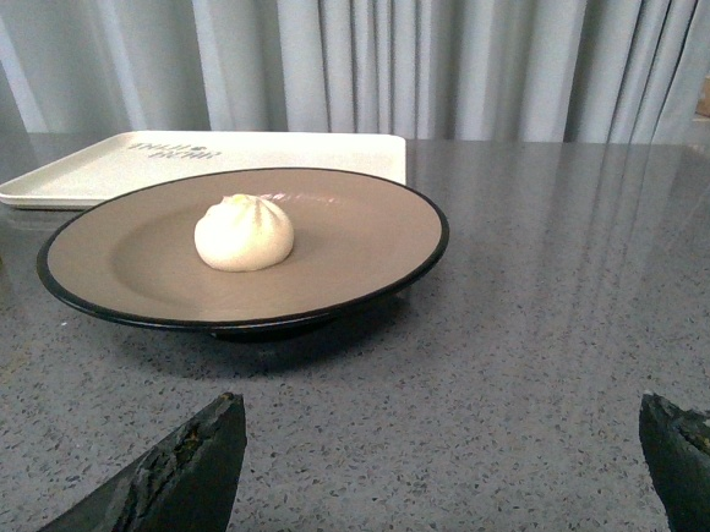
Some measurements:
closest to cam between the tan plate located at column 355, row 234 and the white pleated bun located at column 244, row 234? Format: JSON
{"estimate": "white pleated bun"}

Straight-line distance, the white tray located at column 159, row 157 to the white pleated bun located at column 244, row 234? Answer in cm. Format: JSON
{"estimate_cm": 39.7}

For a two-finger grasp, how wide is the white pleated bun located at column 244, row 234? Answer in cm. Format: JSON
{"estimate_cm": 5.7}

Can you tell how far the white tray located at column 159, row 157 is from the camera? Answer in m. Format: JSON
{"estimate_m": 0.588}

